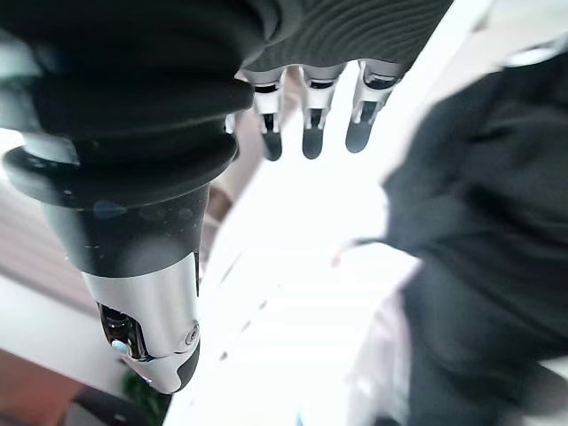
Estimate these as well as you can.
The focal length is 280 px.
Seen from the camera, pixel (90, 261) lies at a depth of 2.6 inches.
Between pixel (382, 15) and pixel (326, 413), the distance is 11.7 inches.
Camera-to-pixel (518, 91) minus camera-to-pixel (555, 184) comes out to 1.8 inches.
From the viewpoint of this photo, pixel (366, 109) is 5.6 inches away.
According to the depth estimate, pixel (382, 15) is 2.7 inches from the camera.
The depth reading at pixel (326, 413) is 10.2 inches.
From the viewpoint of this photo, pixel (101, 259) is 2.6 inches away.
